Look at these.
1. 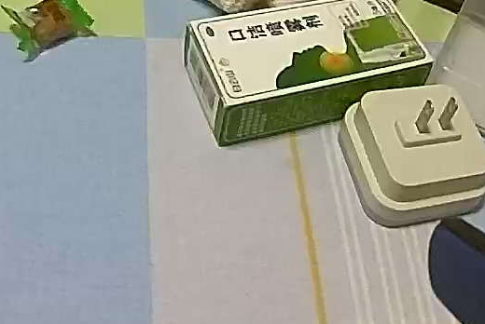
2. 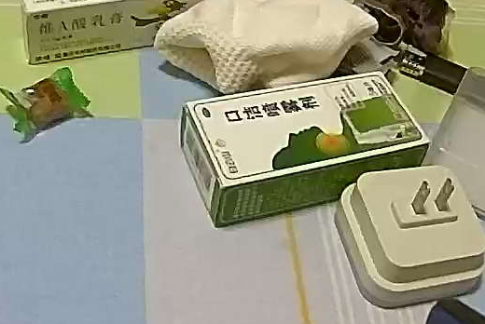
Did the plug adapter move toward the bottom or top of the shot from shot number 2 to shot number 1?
Top.
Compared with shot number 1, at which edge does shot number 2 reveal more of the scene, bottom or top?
Top.
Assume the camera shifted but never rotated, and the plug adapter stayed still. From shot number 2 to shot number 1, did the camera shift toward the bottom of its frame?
Yes.
